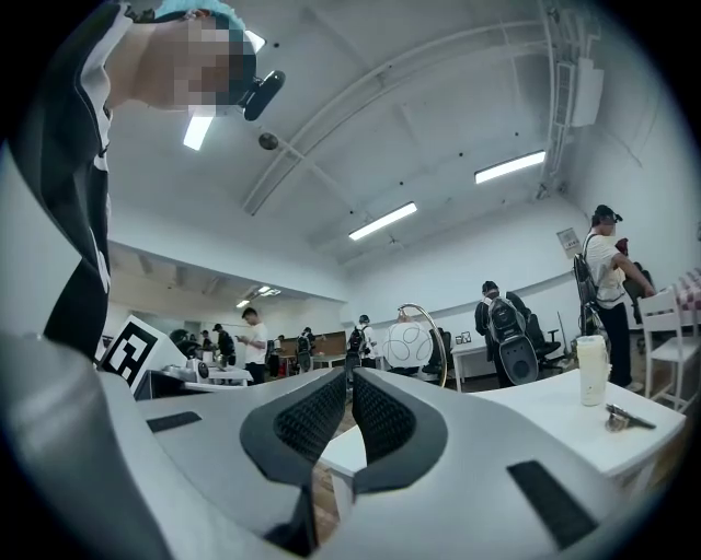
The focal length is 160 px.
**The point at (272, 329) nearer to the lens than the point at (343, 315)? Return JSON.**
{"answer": false}

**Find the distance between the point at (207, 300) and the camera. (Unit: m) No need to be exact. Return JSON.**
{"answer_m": 5.2}

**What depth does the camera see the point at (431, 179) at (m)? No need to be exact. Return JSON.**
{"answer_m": 2.2}

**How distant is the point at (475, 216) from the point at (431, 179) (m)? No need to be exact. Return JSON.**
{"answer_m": 1.3}

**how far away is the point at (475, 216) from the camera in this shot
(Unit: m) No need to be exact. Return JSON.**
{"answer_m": 2.7}

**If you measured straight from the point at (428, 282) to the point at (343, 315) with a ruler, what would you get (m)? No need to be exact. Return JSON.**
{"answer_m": 2.2}

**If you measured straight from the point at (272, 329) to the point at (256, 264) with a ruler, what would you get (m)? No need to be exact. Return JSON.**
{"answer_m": 4.5}

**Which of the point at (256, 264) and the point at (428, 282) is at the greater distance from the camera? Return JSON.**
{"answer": "point at (428, 282)"}

